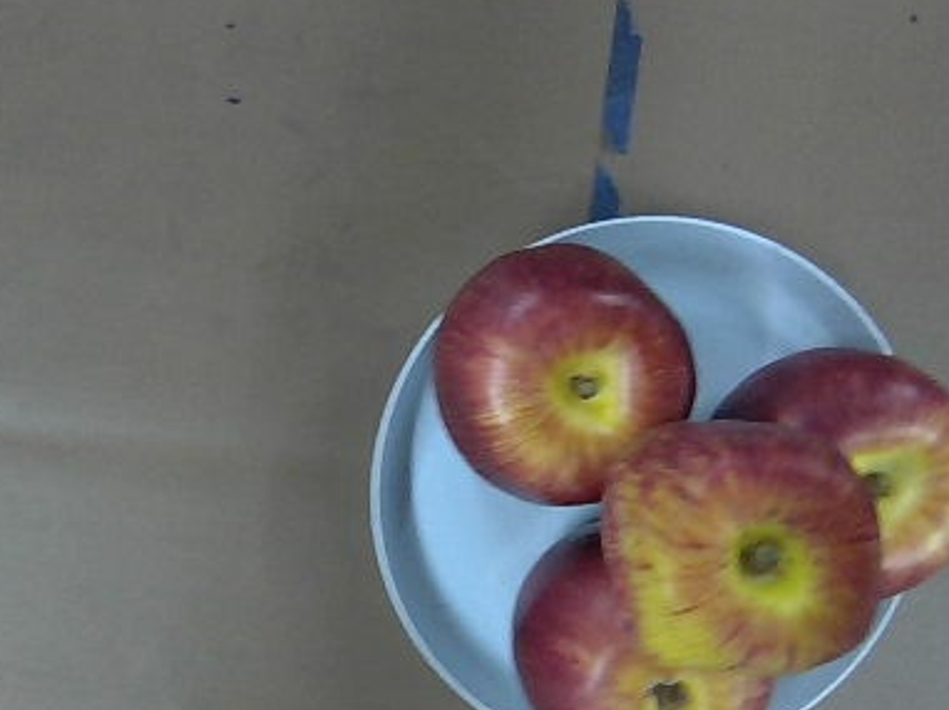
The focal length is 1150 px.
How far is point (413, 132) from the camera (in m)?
0.383
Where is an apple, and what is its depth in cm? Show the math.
Position in the image: (565, 356)
Opposite edges: (462, 456), (644, 284)
Span in the image = sqrt((644 - 462)^2 + (456 - 284)^2) = 250 px
Real span ≈ 7.1 cm
Depth = focal length * real span / span in the image = 1150 * 7.1 / 250 = 32.7 cm
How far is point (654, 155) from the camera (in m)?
0.386
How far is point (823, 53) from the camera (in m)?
0.382
